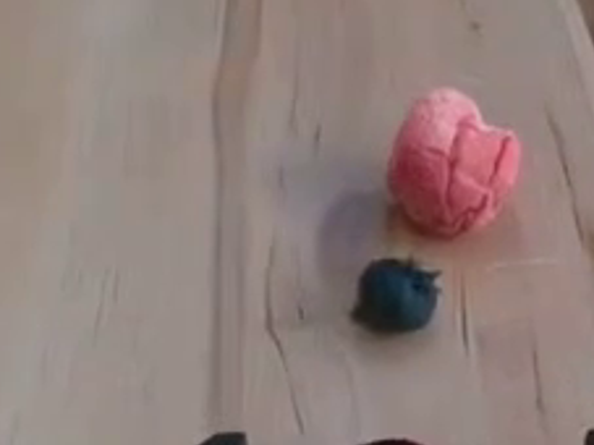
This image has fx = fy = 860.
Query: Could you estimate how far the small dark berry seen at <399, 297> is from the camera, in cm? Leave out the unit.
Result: 16.1
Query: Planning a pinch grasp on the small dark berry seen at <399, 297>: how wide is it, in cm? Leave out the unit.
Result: 1.6
